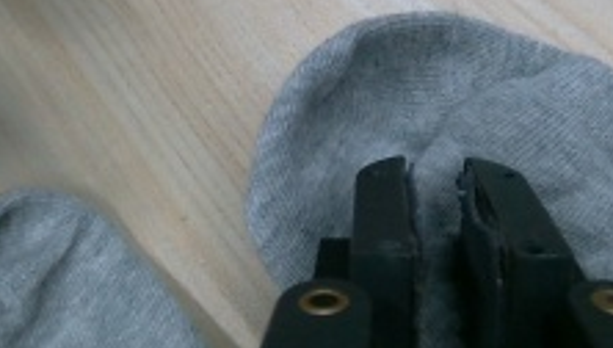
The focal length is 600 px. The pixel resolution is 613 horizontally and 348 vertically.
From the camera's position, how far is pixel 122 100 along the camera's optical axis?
13.5cm

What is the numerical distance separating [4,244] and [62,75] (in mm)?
40

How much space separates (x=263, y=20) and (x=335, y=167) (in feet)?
0.167

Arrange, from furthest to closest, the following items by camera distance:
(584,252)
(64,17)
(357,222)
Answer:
(64,17)
(584,252)
(357,222)

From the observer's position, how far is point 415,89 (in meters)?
0.116

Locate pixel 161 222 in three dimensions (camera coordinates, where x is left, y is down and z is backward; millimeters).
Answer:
(28, 10, -124)

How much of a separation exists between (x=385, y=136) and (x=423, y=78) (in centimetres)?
1.4

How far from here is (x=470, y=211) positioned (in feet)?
0.265

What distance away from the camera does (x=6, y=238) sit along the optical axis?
0.119 m

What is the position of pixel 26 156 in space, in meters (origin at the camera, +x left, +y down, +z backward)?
(0.057, -0.004, -0.132)

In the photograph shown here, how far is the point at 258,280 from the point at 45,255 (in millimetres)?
39

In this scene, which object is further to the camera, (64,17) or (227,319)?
(64,17)

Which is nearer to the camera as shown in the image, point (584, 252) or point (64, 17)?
point (584, 252)

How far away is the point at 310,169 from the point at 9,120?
0.072m

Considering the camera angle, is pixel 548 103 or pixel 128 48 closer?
pixel 548 103

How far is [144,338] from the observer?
0.114 meters

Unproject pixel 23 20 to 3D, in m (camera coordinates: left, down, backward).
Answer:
(0.064, -0.035, -0.145)

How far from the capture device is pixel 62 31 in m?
0.143

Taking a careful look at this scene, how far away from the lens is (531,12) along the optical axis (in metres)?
0.133

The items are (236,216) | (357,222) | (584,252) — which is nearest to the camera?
(357,222)

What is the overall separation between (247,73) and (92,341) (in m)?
0.062

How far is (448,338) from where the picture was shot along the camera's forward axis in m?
0.083

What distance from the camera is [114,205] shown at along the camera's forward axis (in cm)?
12.6
